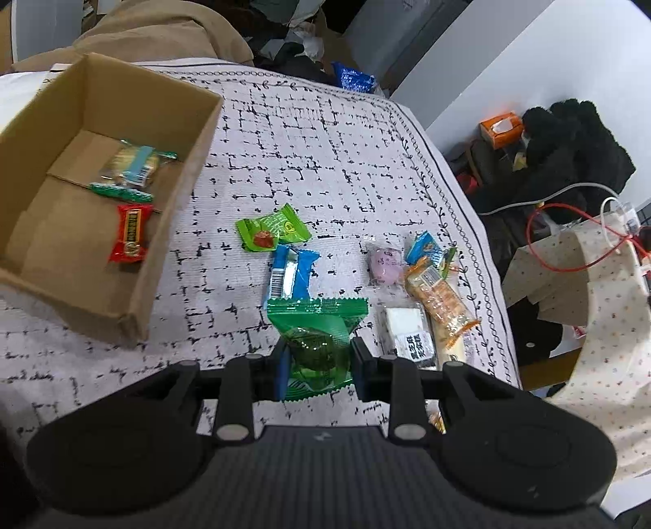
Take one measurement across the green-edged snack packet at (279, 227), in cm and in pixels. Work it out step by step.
Real span ~ 5.8 cm
Endpoints: (243, 241), (301, 220)
Span in pixels = sqrt((301 - 243)**2 + (241 - 220)**2) = 62 px
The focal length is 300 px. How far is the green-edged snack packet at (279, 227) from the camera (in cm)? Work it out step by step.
Distance from the camera = focal length * real span / span in pixels = 300 * 5.8 / 62 = 28.1 cm
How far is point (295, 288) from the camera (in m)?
0.27
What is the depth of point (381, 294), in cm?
31.7
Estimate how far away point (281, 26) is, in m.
1.07
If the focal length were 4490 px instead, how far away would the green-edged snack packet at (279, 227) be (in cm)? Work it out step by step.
Distance from the camera = focal length * real span / span in pixels = 4490 * 5.8 / 62 = 420.0 cm
